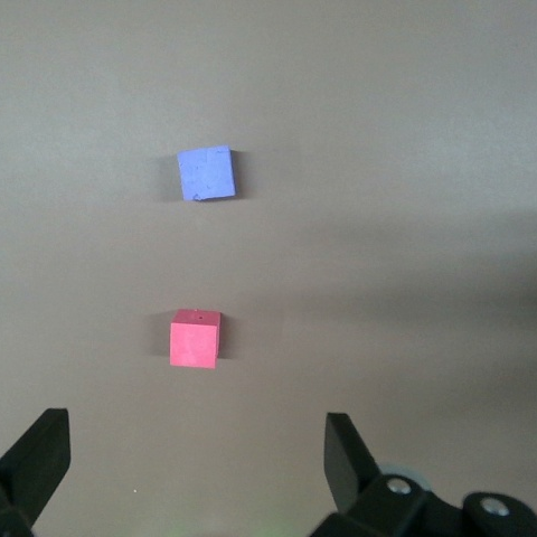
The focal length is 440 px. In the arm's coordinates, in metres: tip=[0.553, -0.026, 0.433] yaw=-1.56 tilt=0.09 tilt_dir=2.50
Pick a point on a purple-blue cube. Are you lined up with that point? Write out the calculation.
Purple-blue cube: at (206, 175)
Spot straight below the gripper: (235, 267)
Gap right in the image ≈ -0.032 m
Gap up in the image ≈ 0.119 m
Image right, in the arm's axes = (cos(yaw), sin(yaw)) = (cos(-1.56), sin(-1.56)) = (0.011, -1.000)
Image up, in the arm's axes = (-sin(yaw), cos(yaw)) = (1.000, 0.011)
Move = gap right · image right + gap up · image up = -0.032 · (0.011, -1.000) + 0.119 · (1.000, 0.011) = (0.119, 0.033) m
Target = tip + move = (0.553, -0.026) + (0.119, 0.033) = (0.672, 0.007) m
Length of the move = √(0.119² + 0.033²) = 0.123 m
Lined up (within 0.02 m)? 0.123 ≥ 0.02, so no
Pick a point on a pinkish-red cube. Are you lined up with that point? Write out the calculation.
Pinkish-red cube: at (195, 337)
Spot straight below the gripper: (235, 267)
Gap right in the image ≈ -0.052 m
Gap up in the image ≈ -0.083 m
Image right, in the arm's axes = (cos(yaw), sin(yaw)) = (cos(-1.56), sin(-1.56)) = (0.011, -1.000)
Image up, in the arm's axes = (-sin(yaw), cos(yaw)) = (1.000, 0.011)
Move = gap right · image right + gap up · image up = -0.052 · (0.011, -1.000) + (-0.083) · (1.000, 0.011) = (-0.084, 0.051) m
Target = tip + move = (0.553, -0.026) + (-0.084, 0.051) = (0.469, 0.025) m
Length of the move = √((-0.084)² + 0.051²) = 0.098 m
Lined up (within 0.02 m)? 0.098 ≥ 0.02, so no
